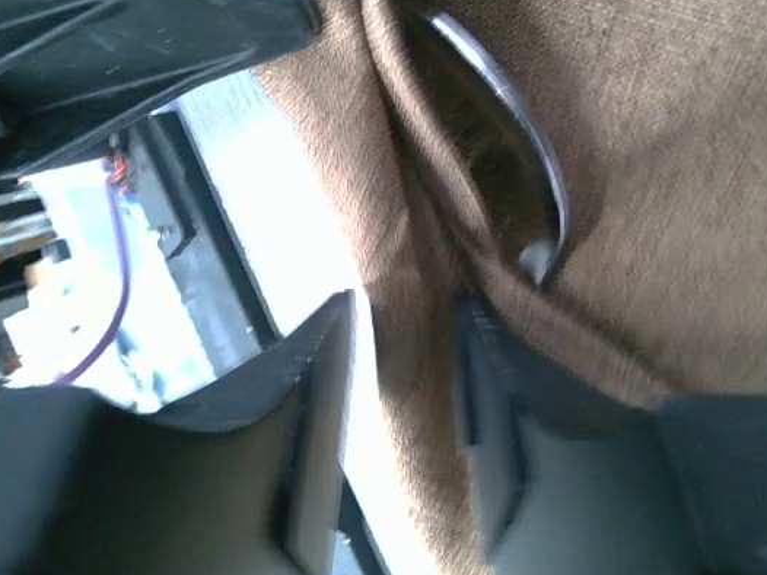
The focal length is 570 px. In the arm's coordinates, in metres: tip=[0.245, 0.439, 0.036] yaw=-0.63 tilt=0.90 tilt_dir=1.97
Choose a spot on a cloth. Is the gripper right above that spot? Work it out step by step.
Cloth: at (684, 34)
Spot straight below the gripper: (405, 306)
Gap right in the image: about 0.051 m
Gap up in the image: about 0.071 m
Image right, in the arm's axes = (cos(yaw), sin(yaw)) = (cos(-0.63), sin(-0.63)) = (0.808, -0.589)
Image up, in the arm's axes = (-sin(yaw), cos(yaw)) = (0.589, 0.808)
Move = gap right * image right + gap up * image up = 0.051 * (0.808, -0.589) + 0.071 * (0.589, 0.808) = (0.083, 0.027) m
New position = tip + move = (0.245, 0.439) + (0.083, 0.027) = (0.328, 0.466) m
Distance to move = sqrt(0.083^2 + 0.027^2) = 0.087 m
Lined up (within 0.02 m)? 0.087 >= 0.02, so no
